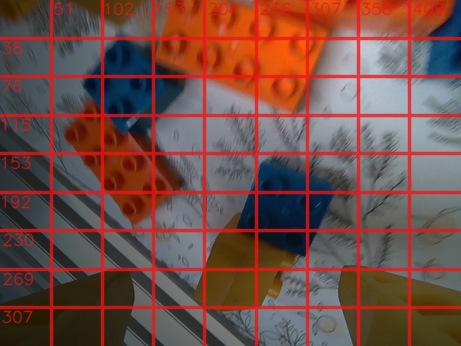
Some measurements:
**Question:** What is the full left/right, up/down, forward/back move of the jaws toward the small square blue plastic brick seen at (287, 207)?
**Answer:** right 2.1 cm, then up 1.1 cm, then forward 2.7 cm

